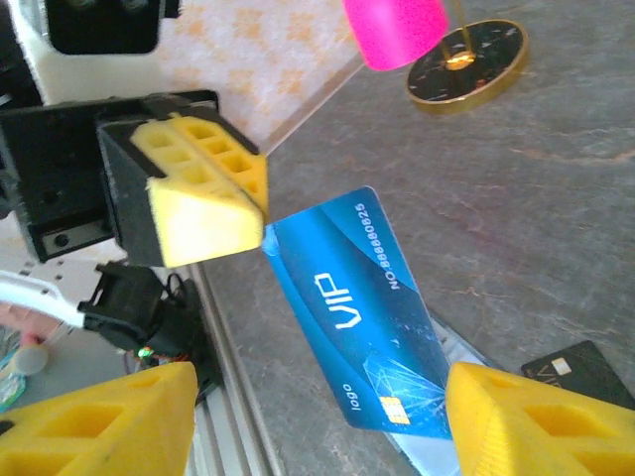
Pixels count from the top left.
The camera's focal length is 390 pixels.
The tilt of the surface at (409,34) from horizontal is 83°.
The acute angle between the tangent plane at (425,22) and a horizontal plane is 83°.
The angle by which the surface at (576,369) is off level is 1°.
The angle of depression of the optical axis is 42°.
